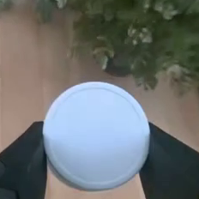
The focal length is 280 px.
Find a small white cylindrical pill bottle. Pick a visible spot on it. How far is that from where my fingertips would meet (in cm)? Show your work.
Where the fingertips would meet: at (86, 143), depth ≈ 10.9 cm
Small white cylindrical pill bottle: at (97, 137), depth ≈ 9.0 cm
Forward = object depth − fingertip depth = 9.0 − 10.9 = -1.9 cm
Right of the fingertips ≈ 0.2 cm
Down from the fingertips ≈ -0.5 cm
Distance = √(forward² + right² + down²) = √((-1.9)² + 0.2² + (-0.5)²) = 2.0 cm
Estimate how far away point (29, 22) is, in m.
0.353
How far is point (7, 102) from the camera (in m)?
0.312
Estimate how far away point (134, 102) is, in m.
0.093
